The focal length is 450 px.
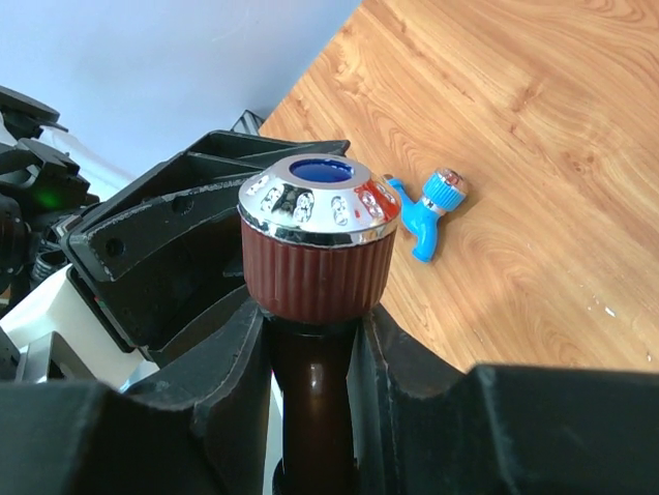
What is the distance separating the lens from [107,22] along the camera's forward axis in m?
0.58

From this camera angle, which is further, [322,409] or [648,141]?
[648,141]

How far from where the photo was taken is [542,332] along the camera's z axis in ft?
1.18

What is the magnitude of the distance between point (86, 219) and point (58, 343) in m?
0.05

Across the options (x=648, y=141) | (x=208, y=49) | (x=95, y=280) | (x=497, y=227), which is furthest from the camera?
(x=208, y=49)

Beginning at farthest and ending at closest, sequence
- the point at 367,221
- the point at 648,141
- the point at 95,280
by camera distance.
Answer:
the point at 648,141, the point at 95,280, the point at 367,221

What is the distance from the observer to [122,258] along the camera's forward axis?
0.567 ft

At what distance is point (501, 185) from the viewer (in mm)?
414

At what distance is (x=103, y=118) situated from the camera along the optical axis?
67.2 cm

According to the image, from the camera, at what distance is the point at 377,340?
0.315 ft

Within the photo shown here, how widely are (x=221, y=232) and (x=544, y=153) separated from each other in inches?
11.90

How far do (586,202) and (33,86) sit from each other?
690mm

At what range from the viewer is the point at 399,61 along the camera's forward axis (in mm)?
544

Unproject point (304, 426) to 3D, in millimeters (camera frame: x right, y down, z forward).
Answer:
(-6, 46, 114)

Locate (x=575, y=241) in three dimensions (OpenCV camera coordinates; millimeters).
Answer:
(196, -5, 359)

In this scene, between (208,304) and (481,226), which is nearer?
(208,304)

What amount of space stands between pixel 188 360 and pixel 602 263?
0.35 meters

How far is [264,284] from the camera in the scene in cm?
10.8

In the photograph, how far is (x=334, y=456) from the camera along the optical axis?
0.11m

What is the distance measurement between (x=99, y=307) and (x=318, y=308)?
122 millimetres

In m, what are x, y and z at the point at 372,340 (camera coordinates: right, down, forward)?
(0.009, 0.020, 0.096)

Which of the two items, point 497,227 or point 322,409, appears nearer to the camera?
point 322,409

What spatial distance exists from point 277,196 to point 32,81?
670 millimetres
